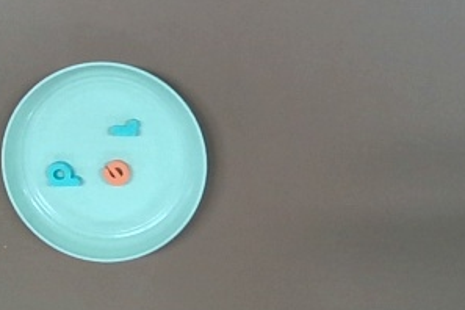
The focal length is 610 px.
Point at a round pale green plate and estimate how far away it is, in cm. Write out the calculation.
Location: (75, 118)
Endpoints: (2, 162), (205, 162)
Span in pixels = 205 - 2 = 203 px
Real span ≈ 19.9 cm
Depth = focal length · real span / span in pixels = 610 · 19.9 / 203 = 59.8 cm
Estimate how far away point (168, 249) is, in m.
0.62
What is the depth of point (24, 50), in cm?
59.3
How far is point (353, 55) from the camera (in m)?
0.57
